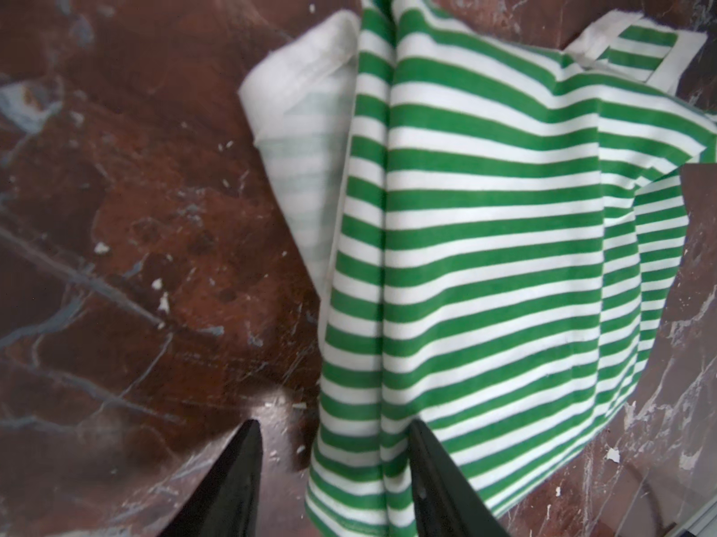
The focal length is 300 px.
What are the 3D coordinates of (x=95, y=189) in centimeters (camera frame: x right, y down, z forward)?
(-6.7, -1.9, 7.2)

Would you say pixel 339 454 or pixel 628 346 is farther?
pixel 628 346

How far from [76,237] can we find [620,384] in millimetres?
214

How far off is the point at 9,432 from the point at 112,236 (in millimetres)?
54

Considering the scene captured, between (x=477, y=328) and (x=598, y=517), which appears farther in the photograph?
(x=598, y=517)

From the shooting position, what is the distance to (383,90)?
0.08m

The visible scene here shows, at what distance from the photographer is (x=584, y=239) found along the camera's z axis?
11.6 centimetres

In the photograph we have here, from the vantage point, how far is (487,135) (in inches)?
3.65

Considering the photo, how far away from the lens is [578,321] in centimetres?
12.1

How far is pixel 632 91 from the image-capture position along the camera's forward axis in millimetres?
116

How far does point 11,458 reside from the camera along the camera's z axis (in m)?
0.07

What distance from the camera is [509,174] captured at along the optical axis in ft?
0.33

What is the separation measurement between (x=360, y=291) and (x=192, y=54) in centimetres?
7.4

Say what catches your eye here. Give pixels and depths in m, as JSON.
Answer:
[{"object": "green-and-white striped garment", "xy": [492, 233], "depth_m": 0.101}]

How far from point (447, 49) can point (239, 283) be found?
8.4cm

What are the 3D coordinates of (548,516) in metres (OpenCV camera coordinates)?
(0.132, 0.163, 0.222)

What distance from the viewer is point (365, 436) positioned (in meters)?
0.09

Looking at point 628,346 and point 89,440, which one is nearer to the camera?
point 89,440
